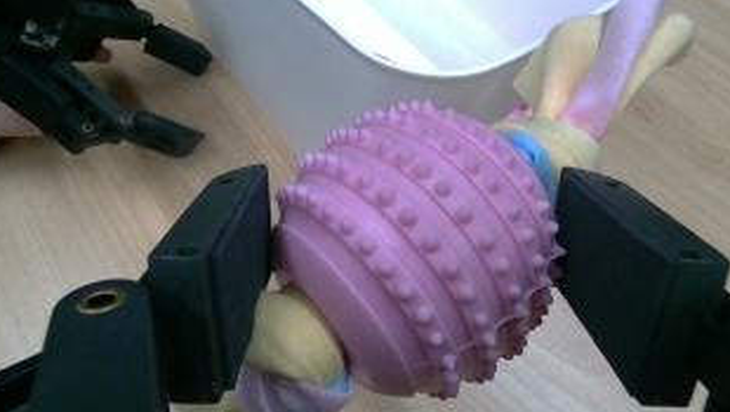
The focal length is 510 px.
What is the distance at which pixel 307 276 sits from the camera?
0.087 metres

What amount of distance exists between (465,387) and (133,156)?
23.6 centimetres

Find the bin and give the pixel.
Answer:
[262, 69]

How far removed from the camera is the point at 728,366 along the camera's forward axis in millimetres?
67

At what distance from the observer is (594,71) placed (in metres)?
0.121

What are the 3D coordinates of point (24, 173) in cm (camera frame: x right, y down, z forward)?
(-20.7, -2.0, 31.1)

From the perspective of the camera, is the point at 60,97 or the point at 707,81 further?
the point at 707,81

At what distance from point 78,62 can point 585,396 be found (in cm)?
35.6

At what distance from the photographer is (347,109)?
7.80 inches

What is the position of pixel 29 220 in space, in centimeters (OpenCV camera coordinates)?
(-19.3, 0.8, 29.6)

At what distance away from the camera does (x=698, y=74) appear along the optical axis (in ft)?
1.189

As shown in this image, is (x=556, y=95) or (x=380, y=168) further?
(x=556, y=95)

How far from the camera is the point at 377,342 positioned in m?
0.083

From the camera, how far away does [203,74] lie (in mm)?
353

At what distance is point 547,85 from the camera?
13.0cm

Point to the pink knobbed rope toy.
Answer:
(427, 257)

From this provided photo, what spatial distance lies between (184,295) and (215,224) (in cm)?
1.1

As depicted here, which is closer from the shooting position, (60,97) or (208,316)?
(208,316)

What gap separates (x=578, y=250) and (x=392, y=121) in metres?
0.041
